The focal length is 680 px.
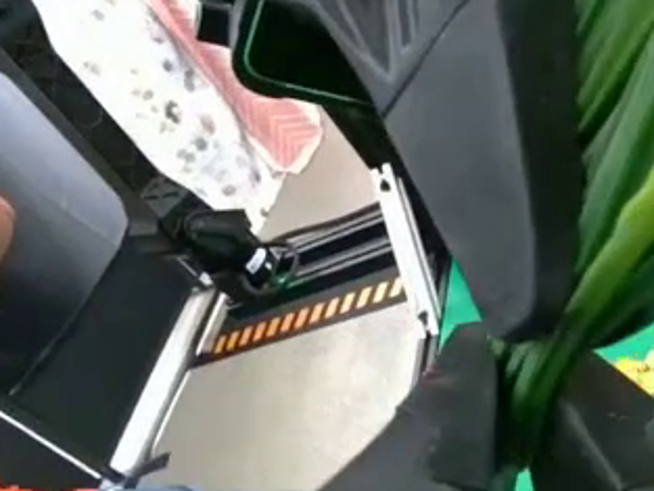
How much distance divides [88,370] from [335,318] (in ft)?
2.804

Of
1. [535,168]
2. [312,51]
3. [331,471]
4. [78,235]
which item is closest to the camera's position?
[535,168]

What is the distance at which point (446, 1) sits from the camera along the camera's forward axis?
70 millimetres

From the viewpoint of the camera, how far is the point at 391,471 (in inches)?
2.43

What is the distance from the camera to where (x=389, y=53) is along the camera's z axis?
79 mm

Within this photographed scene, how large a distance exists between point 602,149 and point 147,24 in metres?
2.990

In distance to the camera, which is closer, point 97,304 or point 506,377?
point 506,377

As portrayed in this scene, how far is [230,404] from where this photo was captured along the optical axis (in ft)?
7.130

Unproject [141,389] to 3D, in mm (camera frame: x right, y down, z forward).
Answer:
(-635, 504, 2495)

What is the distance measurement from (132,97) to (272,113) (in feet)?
2.185

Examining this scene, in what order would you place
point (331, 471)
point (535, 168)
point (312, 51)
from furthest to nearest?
point (331, 471) > point (312, 51) > point (535, 168)

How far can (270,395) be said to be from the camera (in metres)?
2.064

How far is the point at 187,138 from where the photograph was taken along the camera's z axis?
2861mm

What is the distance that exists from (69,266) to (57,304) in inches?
5.14

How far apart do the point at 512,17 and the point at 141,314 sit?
2.595 m

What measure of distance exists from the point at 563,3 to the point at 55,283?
7.965 ft

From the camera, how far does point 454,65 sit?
0.231ft

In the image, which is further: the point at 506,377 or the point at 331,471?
the point at 331,471

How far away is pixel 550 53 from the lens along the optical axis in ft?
0.225

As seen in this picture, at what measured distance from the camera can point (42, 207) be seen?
2337mm

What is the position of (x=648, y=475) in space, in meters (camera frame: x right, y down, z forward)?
(0.029, 0.021, 0.057)

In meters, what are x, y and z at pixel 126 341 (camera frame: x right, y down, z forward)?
(-0.683, 0.334, 2.494)

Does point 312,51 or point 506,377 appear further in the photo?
point 312,51
